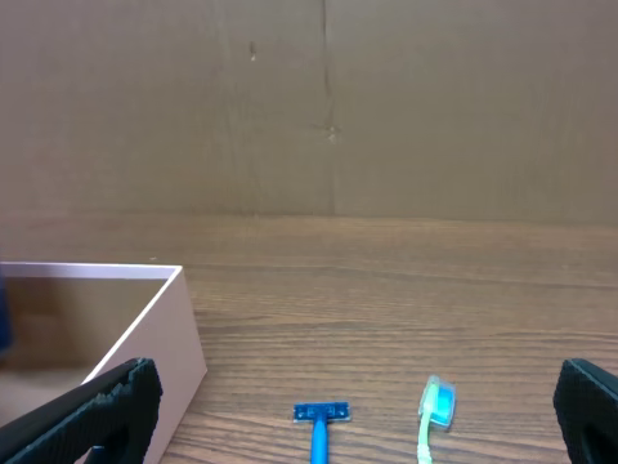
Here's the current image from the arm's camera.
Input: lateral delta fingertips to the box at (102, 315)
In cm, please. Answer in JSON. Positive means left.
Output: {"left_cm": 20.8}
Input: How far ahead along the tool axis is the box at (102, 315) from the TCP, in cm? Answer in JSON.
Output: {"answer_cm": 21.0}
